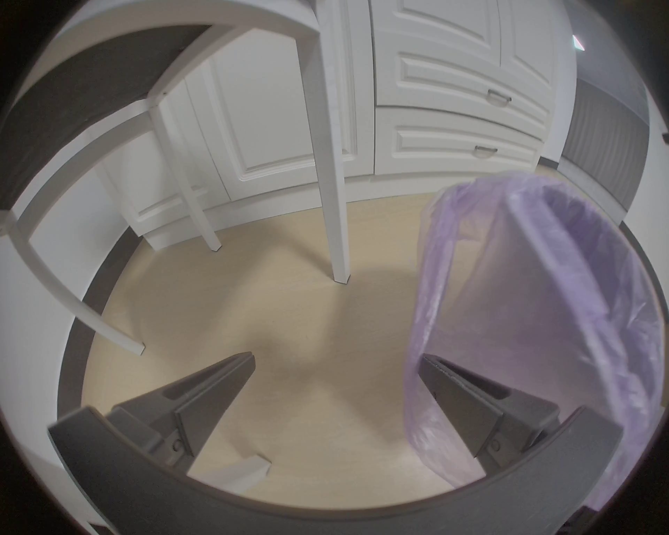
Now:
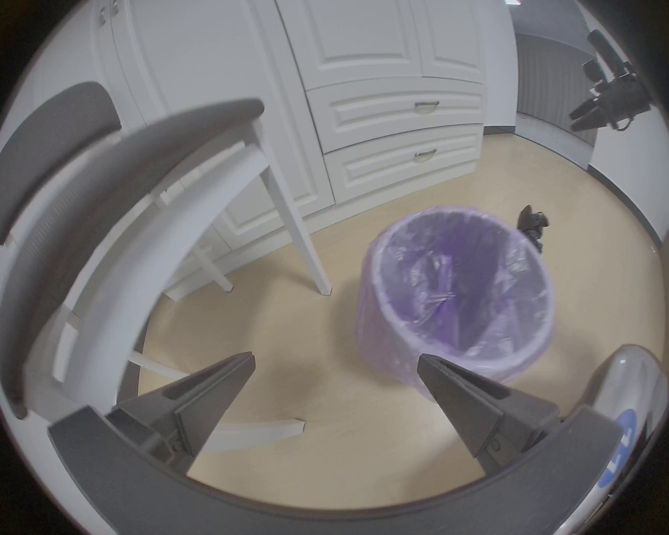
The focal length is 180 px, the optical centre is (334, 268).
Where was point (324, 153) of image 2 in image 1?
[377, 105]
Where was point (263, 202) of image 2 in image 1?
[285, 142]
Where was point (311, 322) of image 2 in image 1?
[311, 317]
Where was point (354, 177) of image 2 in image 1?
[404, 148]
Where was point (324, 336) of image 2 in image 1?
[327, 342]
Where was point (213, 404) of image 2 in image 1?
on the gripper
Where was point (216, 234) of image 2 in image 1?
[216, 175]
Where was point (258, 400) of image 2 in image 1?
hidden
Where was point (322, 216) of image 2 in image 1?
[354, 185]
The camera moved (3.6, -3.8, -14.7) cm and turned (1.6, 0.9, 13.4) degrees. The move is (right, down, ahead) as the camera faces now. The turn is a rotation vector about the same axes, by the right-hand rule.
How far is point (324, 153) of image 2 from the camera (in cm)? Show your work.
In image 1: (377, 105)
Lens distortion: too large to triangulate
Estimated depth ≈ 48.0 cm
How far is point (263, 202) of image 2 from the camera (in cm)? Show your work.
In image 1: (285, 142)
Lens distortion: too large to triangulate
Estimated depth ≈ 52.1 cm
